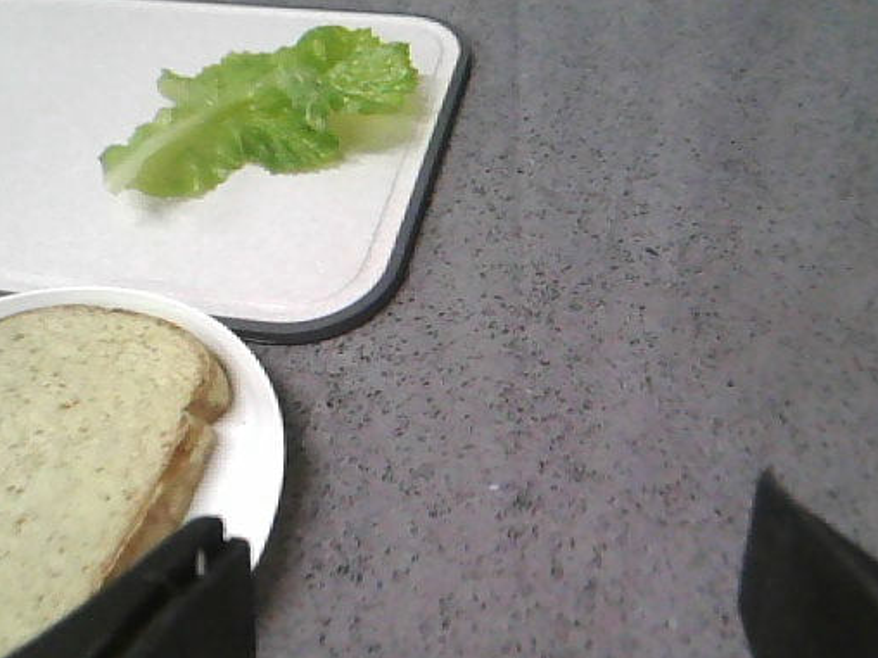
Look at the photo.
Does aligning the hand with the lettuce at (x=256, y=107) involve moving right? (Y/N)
N
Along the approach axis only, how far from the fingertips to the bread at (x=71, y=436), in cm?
14.0 cm
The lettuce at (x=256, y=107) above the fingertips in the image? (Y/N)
Y
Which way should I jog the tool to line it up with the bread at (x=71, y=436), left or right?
left
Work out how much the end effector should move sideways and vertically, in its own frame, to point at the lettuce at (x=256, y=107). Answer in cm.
11.0 cm to the left; 3.1 cm up
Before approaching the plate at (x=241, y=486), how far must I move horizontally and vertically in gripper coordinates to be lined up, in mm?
81 mm to the left; 73 mm down
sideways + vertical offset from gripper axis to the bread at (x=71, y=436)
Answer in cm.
12.9 cm to the left; 5.1 cm down
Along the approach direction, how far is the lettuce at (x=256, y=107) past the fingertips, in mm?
322 mm
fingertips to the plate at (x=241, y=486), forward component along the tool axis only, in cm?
14.7 cm
